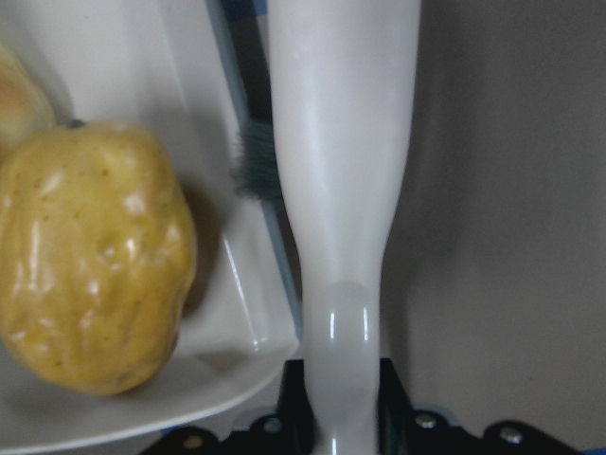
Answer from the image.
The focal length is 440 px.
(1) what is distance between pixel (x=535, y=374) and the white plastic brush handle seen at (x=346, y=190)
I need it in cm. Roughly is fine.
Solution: 16 centimeters.
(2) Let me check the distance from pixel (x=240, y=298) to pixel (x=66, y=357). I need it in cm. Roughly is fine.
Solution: 7 centimeters.
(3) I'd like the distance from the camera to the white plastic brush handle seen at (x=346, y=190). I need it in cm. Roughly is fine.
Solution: 12 centimeters.
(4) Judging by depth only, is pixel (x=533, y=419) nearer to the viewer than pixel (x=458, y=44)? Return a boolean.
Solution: False
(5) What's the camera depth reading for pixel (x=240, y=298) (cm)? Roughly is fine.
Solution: 20 centimeters.
